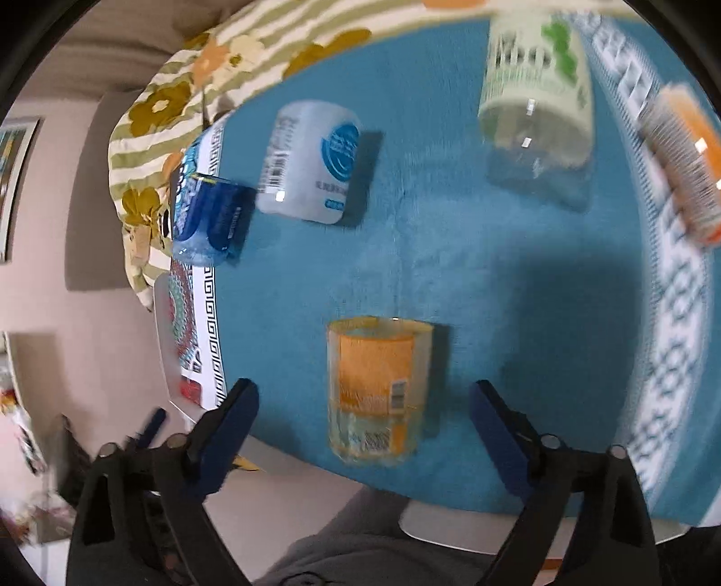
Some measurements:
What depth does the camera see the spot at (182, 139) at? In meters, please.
0.689 m
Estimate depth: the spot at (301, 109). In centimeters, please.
13.4 cm
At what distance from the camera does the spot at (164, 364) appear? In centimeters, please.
33.8 cm
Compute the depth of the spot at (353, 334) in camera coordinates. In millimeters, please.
137 mm
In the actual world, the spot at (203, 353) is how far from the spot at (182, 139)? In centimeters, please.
85.8 cm
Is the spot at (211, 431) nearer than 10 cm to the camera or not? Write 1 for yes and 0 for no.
1
